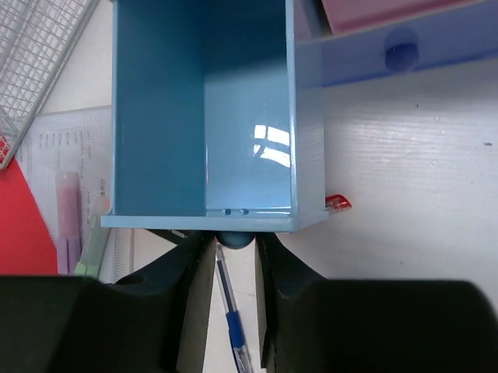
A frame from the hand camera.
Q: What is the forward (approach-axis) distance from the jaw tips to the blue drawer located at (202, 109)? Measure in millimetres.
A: 66 mm
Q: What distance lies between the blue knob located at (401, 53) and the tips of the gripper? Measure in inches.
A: 5.7 in
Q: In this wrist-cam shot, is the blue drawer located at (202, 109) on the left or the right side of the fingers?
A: left
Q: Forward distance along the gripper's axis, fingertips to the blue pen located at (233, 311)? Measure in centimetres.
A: 0.6 cm
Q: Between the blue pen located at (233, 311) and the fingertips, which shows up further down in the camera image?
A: the blue pen located at (233, 311)
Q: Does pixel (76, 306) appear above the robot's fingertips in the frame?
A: no
